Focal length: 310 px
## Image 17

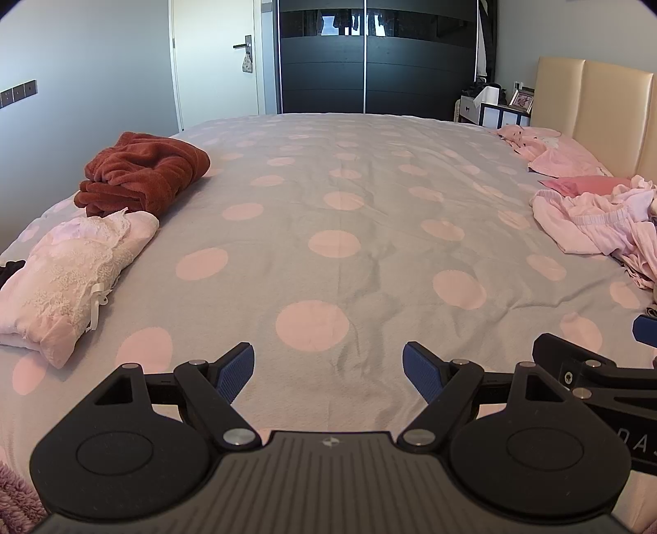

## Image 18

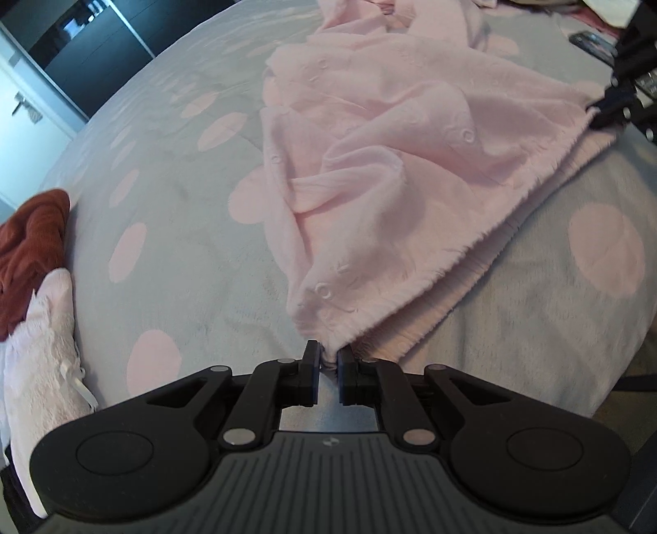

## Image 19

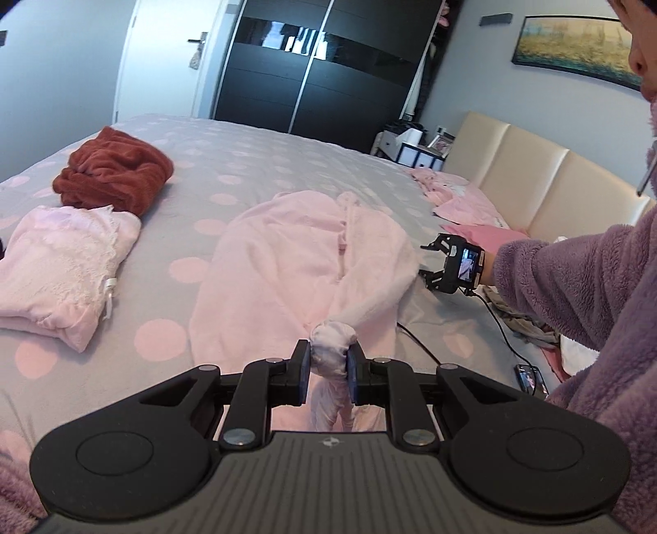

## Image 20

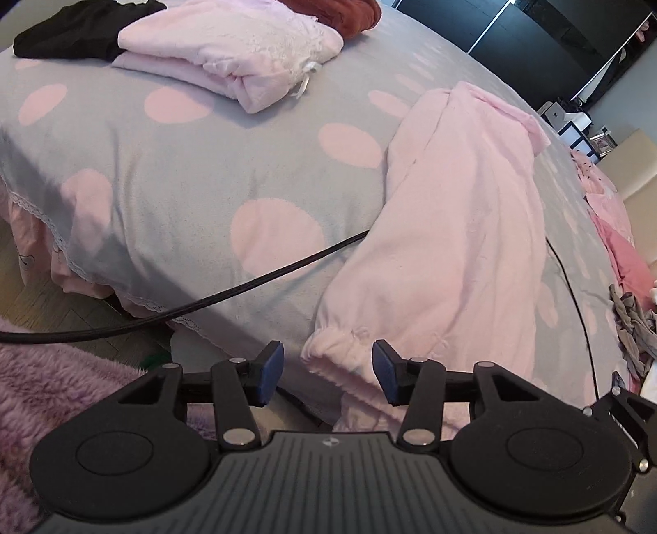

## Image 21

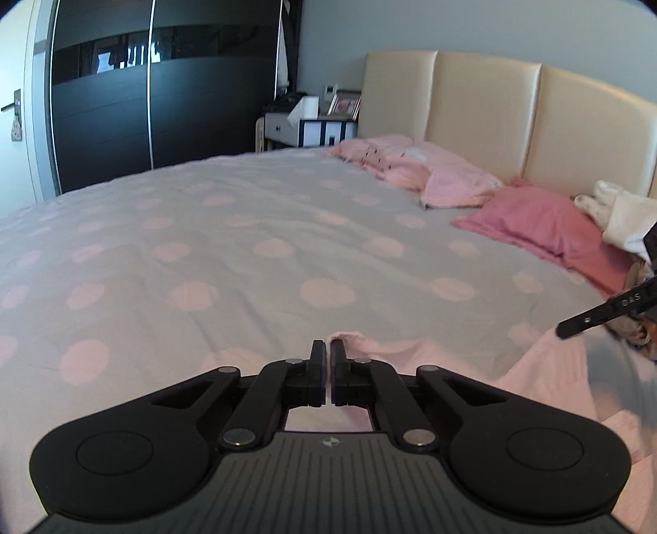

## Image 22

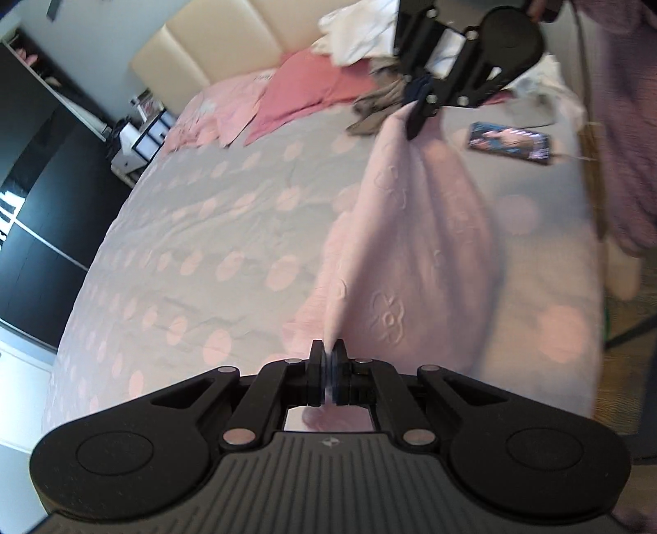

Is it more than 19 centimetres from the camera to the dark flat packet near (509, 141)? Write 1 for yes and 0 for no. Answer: 1
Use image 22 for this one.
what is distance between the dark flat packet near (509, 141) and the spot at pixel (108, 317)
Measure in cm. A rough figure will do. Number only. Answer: 116
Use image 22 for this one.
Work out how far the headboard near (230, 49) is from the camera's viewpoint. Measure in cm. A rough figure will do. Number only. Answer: 98
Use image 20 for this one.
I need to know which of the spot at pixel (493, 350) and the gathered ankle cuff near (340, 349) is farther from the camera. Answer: spot at pixel (493, 350)
